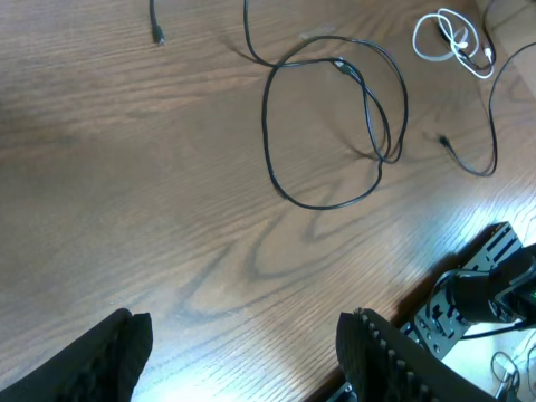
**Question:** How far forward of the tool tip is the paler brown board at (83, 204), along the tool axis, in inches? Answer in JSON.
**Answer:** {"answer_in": 10.6}

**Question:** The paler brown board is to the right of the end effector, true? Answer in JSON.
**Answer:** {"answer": false}

